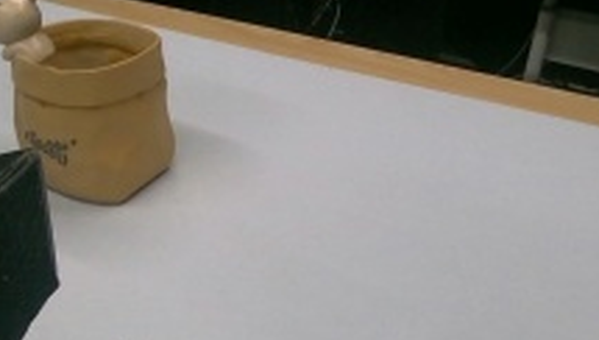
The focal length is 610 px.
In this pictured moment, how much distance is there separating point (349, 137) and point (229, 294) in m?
0.152

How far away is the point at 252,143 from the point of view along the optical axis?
37.4 cm

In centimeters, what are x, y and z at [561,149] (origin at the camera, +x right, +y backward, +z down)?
(16.2, -37.5, -1.3)

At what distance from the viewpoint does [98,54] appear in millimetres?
337

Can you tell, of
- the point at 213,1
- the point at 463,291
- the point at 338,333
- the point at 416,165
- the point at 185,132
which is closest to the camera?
the point at 338,333

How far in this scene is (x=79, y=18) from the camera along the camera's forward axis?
0.576 meters

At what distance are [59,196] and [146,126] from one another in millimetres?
63

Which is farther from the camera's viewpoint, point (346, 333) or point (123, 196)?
point (123, 196)

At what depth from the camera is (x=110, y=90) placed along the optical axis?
28.4 centimetres

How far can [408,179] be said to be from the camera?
0.343 m

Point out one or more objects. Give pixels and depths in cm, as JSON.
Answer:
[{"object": "tan bag-shaped cup", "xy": [96, 121], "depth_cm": 29.0}]

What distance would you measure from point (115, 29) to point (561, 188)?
0.862 ft

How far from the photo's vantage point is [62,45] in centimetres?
32.5

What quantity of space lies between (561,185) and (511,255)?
0.244 feet

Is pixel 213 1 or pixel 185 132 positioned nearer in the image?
pixel 185 132

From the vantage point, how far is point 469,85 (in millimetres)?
489

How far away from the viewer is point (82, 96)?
281mm

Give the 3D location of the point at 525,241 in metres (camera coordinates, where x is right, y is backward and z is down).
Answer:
(0.111, -0.298, 0.035)
